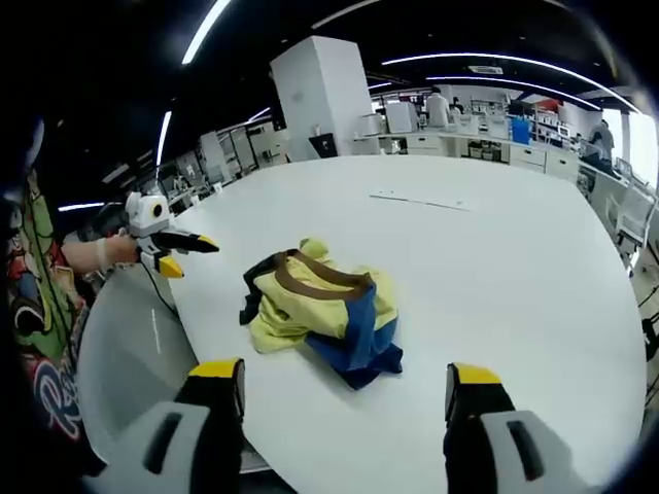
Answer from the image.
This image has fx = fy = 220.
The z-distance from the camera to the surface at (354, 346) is 182 millimeters.
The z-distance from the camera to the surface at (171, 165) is 4188 millimeters.
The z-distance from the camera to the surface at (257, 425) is 170 millimeters.
